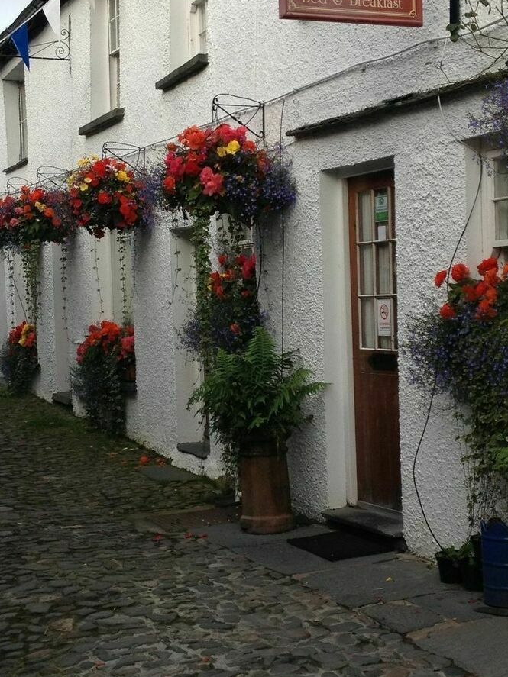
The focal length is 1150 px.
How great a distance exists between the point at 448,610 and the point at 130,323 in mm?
7512

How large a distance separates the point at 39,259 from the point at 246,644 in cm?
1110

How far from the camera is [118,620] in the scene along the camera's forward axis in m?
6.09

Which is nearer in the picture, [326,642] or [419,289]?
[326,642]

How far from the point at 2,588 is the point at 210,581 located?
1.24 meters

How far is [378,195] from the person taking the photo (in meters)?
7.61

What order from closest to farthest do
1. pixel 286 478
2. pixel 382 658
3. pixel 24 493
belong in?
pixel 382 658 < pixel 286 478 < pixel 24 493

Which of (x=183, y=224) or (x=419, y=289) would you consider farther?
(x=183, y=224)

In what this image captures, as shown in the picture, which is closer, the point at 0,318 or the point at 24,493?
the point at 24,493

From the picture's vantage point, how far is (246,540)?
785 cm

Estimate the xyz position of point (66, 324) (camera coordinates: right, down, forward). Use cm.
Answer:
(-255, -19, 1560)

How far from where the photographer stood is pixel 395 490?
770 centimetres

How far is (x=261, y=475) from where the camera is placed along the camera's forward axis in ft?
26.5

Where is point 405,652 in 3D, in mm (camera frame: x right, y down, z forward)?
(709, 1477, 5389)

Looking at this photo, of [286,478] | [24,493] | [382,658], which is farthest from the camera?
[24,493]

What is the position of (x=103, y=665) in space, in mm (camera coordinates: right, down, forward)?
(-706, 1537, 5376)

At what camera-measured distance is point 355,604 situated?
616 cm

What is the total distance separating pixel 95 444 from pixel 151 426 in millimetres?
908

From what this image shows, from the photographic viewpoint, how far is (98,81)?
13182 mm

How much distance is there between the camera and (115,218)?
10766mm

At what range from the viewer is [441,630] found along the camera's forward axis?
220 inches

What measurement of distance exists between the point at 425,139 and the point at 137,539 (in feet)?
11.3

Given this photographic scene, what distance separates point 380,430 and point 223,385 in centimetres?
112
